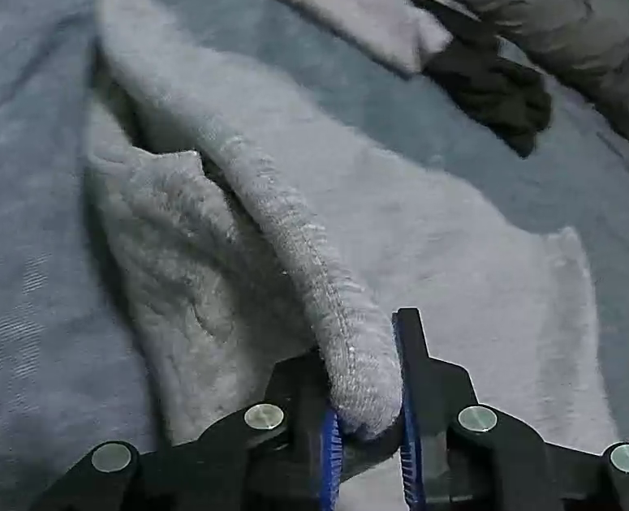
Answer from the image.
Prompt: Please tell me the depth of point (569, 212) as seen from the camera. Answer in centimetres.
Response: 61 cm

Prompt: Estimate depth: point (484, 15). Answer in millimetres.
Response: 799 mm

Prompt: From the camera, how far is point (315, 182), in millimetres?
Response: 316 mm

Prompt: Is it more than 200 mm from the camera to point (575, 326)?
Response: yes

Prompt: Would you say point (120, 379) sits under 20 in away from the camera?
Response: yes

